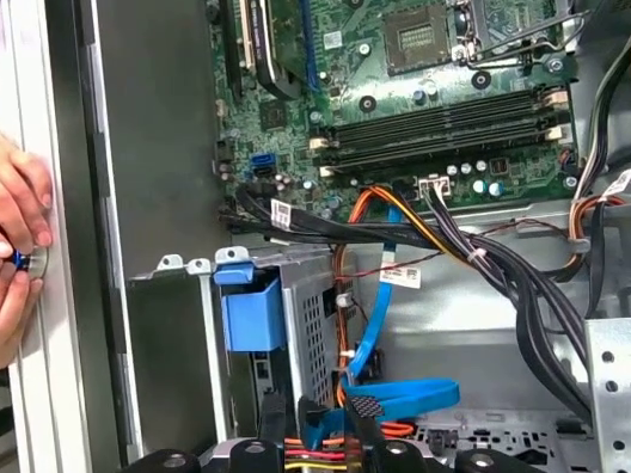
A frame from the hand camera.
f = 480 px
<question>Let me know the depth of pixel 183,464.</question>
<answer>4.1 in</answer>
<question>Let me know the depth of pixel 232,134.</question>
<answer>14.5 in</answer>
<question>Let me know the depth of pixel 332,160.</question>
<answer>13.1 in</answer>
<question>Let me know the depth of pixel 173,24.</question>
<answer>12.6 in</answer>
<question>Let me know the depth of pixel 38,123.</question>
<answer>18.2 in</answer>
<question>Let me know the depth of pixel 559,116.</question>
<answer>11.2 in</answer>
